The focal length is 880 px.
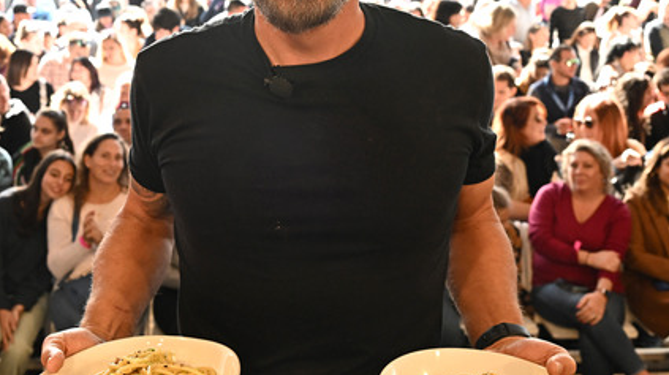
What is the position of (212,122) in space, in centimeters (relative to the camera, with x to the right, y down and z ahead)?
(-18, -10, 131)

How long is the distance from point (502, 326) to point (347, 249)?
0.31 meters

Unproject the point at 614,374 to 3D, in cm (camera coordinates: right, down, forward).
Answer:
(130, 86, 416)

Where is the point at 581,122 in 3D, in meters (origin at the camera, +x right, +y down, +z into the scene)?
(1.43, -0.38, 5.12)

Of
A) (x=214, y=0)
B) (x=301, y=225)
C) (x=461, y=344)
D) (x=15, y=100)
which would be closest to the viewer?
(x=301, y=225)

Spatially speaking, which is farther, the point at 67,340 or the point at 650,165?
the point at 650,165

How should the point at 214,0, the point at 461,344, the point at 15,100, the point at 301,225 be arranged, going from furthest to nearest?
the point at 214,0 → the point at 15,100 → the point at 461,344 → the point at 301,225

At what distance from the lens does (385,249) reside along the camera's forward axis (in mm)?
1311

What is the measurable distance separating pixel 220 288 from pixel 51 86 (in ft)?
18.3

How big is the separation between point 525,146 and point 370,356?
3679 millimetres

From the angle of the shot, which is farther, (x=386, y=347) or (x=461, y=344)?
(x=461, y=344)

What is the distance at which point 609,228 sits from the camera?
13.3 feet

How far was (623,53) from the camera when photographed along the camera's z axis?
22.4 feet

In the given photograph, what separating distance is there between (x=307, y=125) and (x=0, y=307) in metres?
3.03

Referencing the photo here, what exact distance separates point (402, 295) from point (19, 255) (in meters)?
3.02

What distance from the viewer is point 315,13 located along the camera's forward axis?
1249mm

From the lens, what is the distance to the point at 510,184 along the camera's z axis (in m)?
4.75

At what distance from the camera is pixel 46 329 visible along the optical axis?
13.6ft

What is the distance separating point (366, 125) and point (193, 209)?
11.3 inches

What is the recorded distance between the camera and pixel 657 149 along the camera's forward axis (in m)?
4.27

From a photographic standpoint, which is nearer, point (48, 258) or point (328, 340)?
point (328, 340)

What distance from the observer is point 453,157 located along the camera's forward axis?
4.43 ft

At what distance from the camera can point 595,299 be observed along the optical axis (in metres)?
3.90
